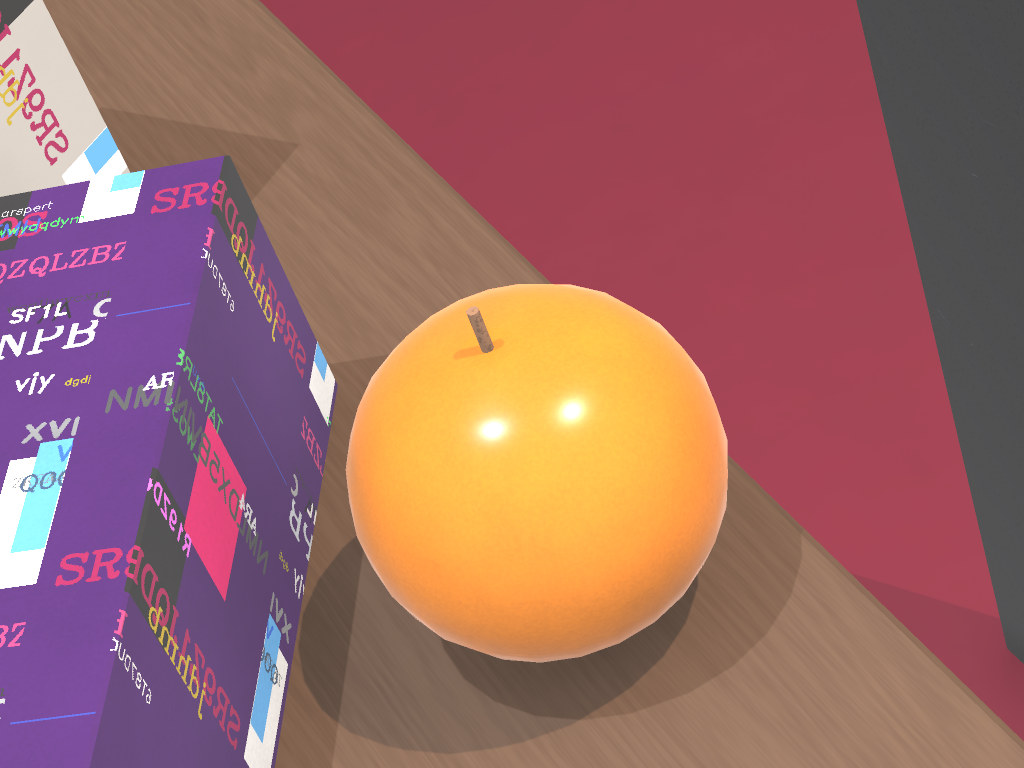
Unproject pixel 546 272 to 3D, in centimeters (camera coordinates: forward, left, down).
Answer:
(172.8, -2.4, -7.7)

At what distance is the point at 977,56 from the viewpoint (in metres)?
1.010

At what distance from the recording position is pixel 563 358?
47.3 centimetres

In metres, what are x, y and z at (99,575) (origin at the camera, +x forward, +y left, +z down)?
(0.459, 0.076, 0.035)

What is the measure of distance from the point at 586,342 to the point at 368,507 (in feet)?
0.175

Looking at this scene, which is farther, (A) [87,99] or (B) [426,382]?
(A) [87,99]

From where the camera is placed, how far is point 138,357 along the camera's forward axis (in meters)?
0.500

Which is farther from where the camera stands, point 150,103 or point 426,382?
point 150,103

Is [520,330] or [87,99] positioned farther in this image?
[87,99]

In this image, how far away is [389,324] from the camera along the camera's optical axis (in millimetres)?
601

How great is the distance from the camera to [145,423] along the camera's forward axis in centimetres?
48.5

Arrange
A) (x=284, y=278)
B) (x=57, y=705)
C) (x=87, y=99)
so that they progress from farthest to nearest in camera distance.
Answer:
(x=87, y=99) > (x=284, y=278) > (x=57, y=705)

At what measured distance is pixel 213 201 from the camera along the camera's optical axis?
0.530 meters

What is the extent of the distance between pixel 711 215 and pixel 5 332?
123.2 cm

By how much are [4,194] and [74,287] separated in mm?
82

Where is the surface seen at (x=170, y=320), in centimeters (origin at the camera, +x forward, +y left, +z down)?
(50.6, 6.9, -1.3)

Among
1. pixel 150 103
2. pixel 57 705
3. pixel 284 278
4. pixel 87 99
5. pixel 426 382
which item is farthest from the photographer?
pixel 150 103

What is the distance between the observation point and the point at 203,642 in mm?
485

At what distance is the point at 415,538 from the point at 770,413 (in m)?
1.113

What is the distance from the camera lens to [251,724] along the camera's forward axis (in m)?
0.503

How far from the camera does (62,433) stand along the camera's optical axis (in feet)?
1.608

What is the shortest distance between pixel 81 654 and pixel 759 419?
115.0cm

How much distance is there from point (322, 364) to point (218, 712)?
117mm
